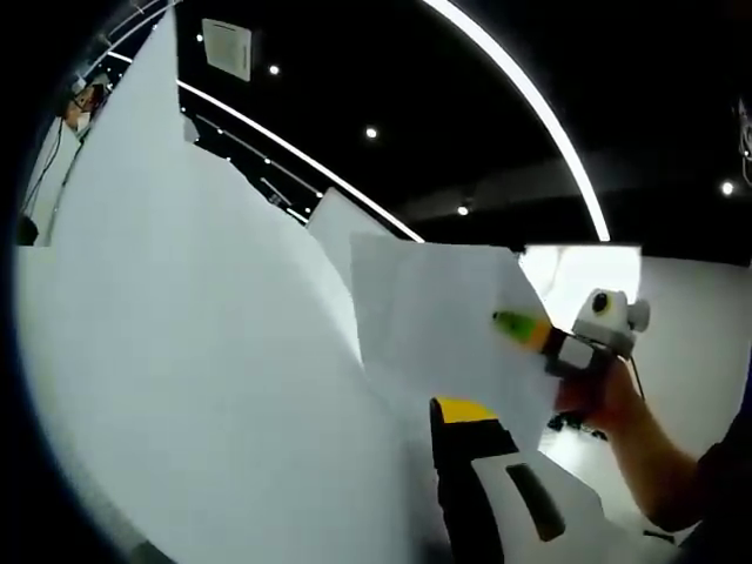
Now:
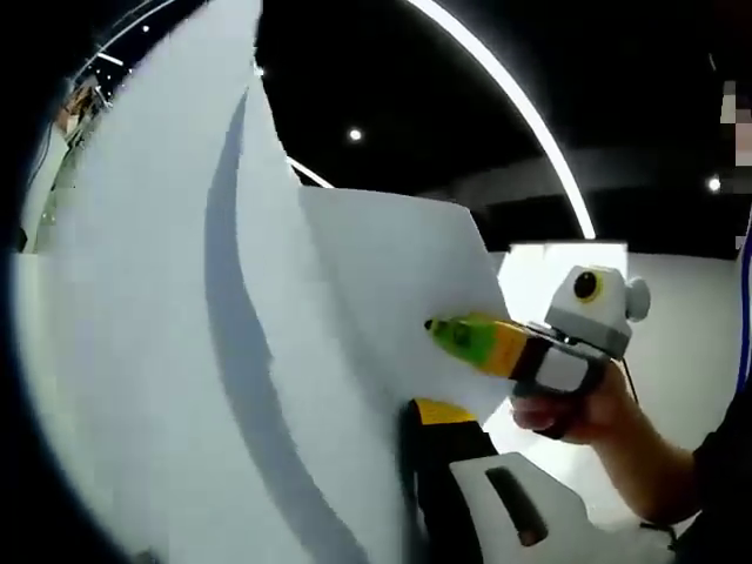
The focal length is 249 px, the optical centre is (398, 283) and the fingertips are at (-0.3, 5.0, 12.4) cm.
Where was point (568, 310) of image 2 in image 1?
[588, 321]
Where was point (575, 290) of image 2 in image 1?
[593, 306]
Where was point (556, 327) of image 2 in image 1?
[580, 334]
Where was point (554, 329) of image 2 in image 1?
[578, 334]
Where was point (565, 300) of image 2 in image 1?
[586, 313]
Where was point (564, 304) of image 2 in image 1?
[586, 317]
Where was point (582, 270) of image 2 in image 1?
[598, 292]
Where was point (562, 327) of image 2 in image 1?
[584, 333]
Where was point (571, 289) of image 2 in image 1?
[590, 306]
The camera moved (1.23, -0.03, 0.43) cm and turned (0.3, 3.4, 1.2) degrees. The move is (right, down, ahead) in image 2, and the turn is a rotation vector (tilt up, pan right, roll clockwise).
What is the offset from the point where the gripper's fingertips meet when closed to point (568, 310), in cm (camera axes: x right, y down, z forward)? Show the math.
Match in image 1: (588, 321)
Lens distortion: too large to triangulate
Depth by eye ≈ 16.6 cm
Right of the camera ≈ 13.7 cm
Down from the camera ≈ 2.2 cm
From the fingertips = (right, down, depth) - fingertips = (13.7, 2.2, 16.6) - (-0.3, 5.0, 12.4) = (14.0, -2.8, 4.2) cm
Between the fingers? no
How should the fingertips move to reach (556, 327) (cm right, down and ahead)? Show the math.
Match in image 1: (580, 334)
Lens distortion: too large to triangulate
Depth by eye ≈ 17.4 cm
Right of the camera ≈ 13.1 cm
Down from the camera ≈ 3.7 cm
From the fingertips = (right, down, depth) - fingertips = (13.1, 3.7, 17.4) - (-0.3, 5.0, 12.4) = (13.4, -1.3, 5.0) cm
Between the fingers? no
